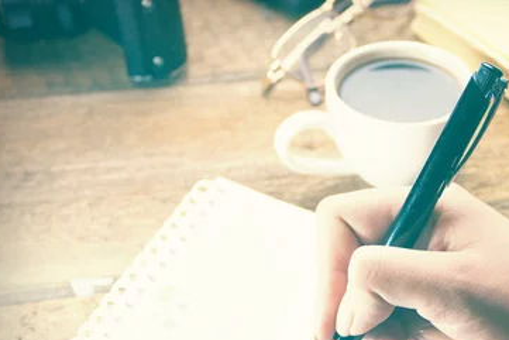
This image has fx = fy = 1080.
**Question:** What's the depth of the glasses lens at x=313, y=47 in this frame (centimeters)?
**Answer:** ~62.5 centimetres

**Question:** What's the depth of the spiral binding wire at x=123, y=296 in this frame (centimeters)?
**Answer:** ~48.9 centimetres

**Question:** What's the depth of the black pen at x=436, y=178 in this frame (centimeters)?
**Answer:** ~44.7 centimetres

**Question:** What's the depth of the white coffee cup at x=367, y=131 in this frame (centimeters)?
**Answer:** ~51.0 centimetres

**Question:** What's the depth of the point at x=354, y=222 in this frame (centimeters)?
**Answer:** ~48.4 centimetres

